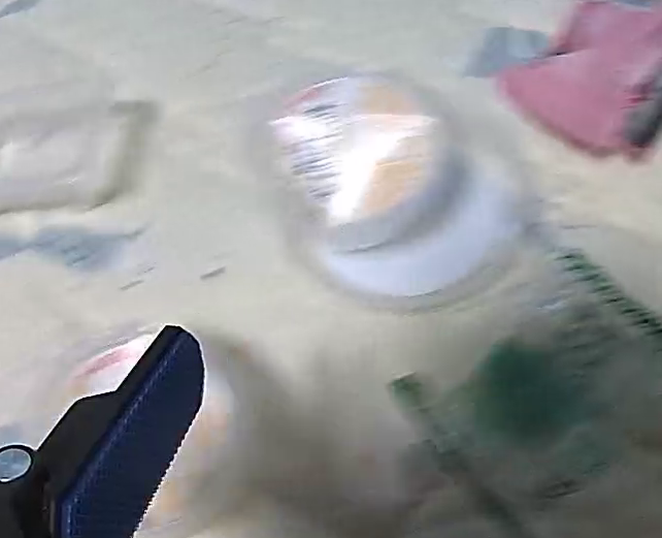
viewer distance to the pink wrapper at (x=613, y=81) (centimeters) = 21.2
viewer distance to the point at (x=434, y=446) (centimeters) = 19.0
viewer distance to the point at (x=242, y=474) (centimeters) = 19.2
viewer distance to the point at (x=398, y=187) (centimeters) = 20.4
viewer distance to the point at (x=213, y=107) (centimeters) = 27.3
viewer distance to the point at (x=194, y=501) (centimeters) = 18.7
